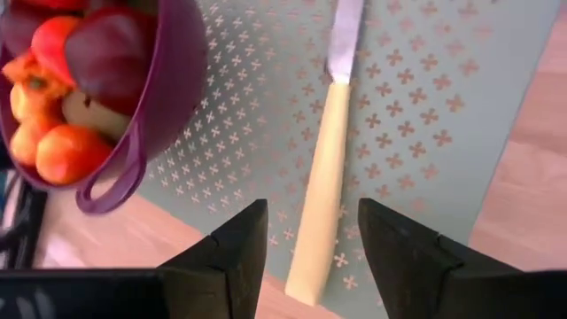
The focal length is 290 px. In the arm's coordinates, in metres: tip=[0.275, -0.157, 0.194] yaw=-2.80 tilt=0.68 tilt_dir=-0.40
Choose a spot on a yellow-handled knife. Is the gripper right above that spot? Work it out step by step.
Yellow-handled knife: pixel (327, 177)
Where the gripper would land: (346, 204)
Gap right in the picture: about -0.008 m
Gap up in the picture: about 0.013 m
Picture right, in the arm's axes = (cos(yaw), sin(yaw)) = (cos(-2.80), sin(-2.80)) = (-0.942, -0.335)
Picture up, in the arm's axes = (-sin(yaw), cos(yaw)) = (0.335, -0.942)
Move = gap right * picture right + gap up * picture up = -0.008 * (-0.942, -0.335) + 0.013 * (0.335, -0.942) = (0.012, -0.010) m
Target = tip + move = (0.275, -0.157) + (0.012, -0.010) = (0.287, -0.167) m
Length of the move = sqrt(0.012^2 + (-0.010)^2) = 0.016 m
Lined up (within 0.02 m)? 0.016 < 0.02, so yes
